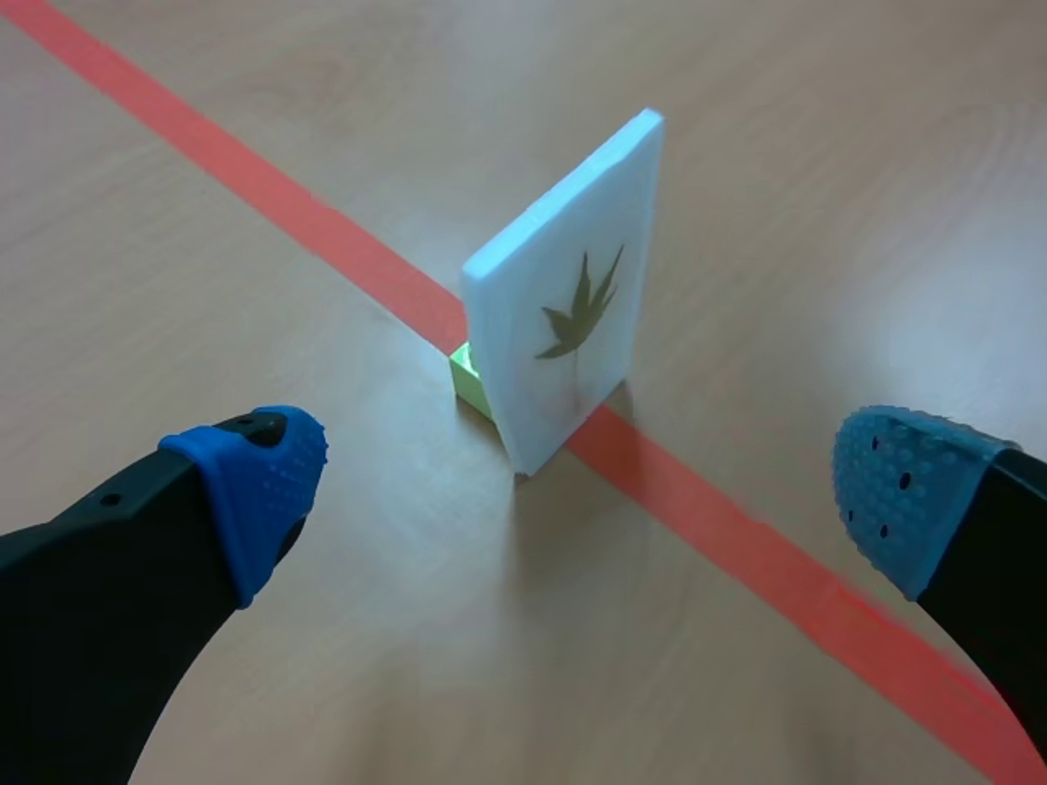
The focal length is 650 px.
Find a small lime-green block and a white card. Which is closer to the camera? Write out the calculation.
Small lime-green block: pixel (463, 385), depth ≈ 18.6 cm
White card: pixel (550, 342), depth ≈ 14.5 cm
Depths: 14.5 < 18.6
Closer: white card
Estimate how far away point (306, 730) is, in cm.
15.0
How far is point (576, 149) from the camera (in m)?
0.242
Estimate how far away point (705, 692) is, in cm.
15.6
